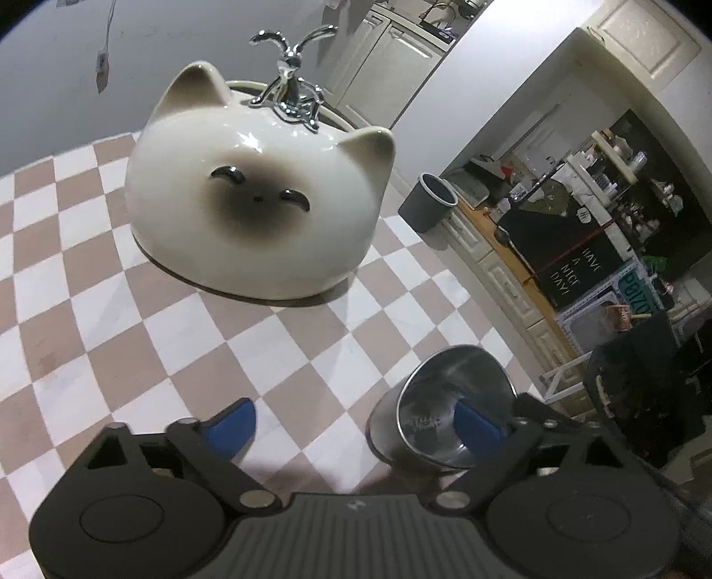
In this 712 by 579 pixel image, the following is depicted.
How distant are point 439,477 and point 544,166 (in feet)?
6.511

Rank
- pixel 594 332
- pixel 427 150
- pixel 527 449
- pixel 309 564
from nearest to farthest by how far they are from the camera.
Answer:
pixel 309 564
pixel 527 449
pixel 594 332
pixel 427 150

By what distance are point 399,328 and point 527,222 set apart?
1.627 meters

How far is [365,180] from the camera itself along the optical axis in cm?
16.5

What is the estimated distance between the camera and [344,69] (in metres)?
1.647

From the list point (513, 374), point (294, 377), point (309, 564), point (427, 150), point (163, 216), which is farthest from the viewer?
point (427, 150)

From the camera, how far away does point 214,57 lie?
43.0cm

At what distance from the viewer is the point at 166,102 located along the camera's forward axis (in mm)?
120

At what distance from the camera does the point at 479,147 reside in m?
1.546

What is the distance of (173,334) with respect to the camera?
0.542 feet

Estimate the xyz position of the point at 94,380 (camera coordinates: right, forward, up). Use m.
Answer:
(-0.134, 0.131, -0.028)

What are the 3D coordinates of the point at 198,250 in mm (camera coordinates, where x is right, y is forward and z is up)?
(-82, 158, 39)

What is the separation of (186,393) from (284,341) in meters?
0.067

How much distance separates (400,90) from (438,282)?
178.9 centimetres

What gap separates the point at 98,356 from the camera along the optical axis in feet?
0.448

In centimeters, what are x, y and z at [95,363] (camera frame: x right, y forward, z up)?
(-13.6, 13.4, -2.0)

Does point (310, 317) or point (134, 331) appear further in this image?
point (310, 317)

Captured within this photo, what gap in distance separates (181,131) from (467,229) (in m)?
1.755

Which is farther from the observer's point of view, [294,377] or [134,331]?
[294,377]

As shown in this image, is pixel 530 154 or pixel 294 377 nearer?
pixel 294 377

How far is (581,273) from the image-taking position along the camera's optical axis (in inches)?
54.39

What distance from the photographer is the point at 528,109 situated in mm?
1365

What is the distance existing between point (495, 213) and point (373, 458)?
5.908 feet
